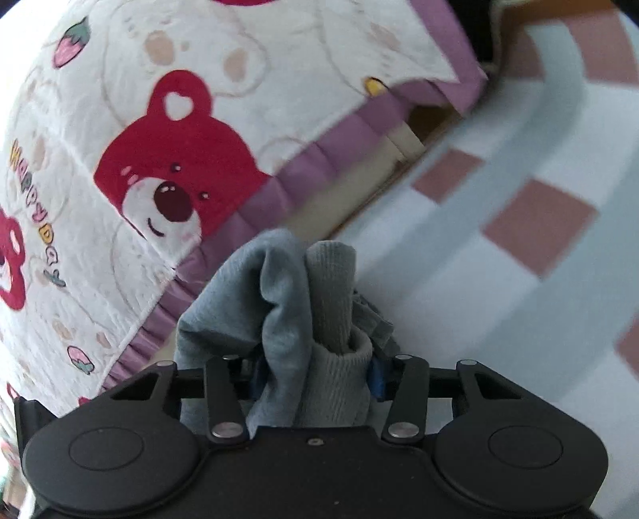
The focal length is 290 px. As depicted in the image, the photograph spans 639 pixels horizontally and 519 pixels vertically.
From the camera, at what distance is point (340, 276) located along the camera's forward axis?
113 millimetres

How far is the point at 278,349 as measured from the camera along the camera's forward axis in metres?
0.105

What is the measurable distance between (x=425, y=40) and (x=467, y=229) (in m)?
0.175

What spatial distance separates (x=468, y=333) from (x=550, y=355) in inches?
2.26

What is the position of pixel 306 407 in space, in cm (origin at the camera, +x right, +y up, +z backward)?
(-0.2, -5.0, -11.1)

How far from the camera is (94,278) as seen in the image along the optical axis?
1.210ft

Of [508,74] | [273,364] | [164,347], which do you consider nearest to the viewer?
[273,364]

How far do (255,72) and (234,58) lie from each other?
0.030 metres

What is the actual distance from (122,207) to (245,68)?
0.206m

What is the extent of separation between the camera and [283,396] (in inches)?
4.20

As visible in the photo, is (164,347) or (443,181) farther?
(164,347)

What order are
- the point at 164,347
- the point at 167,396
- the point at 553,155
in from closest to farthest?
the point at 167,396 → the point at 553,155 → the point at 164,347

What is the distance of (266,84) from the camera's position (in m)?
0.272

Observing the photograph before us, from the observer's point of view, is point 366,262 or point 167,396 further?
point 366,262

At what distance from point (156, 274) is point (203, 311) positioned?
1.009ft

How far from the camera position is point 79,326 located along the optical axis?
409 mm

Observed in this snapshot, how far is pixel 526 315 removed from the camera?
0.142 m

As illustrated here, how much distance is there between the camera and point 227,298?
115 millimetres

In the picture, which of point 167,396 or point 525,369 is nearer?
point 167,396

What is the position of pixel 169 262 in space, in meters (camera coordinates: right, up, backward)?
(-0.159, 0.018, -0.314)

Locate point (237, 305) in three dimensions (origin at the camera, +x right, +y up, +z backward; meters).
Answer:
(-0.029, -0.011, -0.116)

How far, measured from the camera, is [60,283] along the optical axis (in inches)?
14.45

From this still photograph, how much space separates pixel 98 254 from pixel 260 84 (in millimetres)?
314
